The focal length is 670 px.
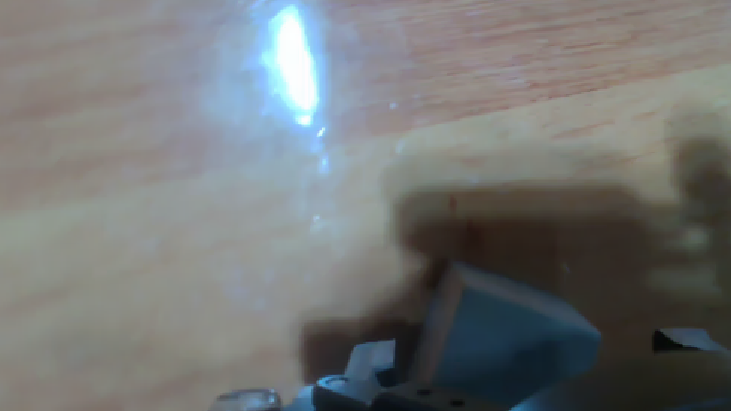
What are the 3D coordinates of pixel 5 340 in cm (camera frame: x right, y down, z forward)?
(-12.8, 4.8, 25.0)

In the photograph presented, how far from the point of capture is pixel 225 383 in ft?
0.83

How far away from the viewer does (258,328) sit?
251mm

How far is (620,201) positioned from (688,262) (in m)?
0.04

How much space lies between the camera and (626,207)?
250mm

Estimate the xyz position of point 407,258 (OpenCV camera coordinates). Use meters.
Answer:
(0.016, 0.020, 0.250)

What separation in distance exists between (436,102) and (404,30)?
0.03 meters

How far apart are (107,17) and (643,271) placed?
217mm

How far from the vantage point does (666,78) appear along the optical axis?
247mm

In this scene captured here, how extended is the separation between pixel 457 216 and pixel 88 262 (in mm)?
134

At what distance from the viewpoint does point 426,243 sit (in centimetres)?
25.0

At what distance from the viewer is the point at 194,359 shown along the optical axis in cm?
25.2

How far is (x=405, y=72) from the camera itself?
24.5cm

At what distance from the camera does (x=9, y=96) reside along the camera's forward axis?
24.4 cm
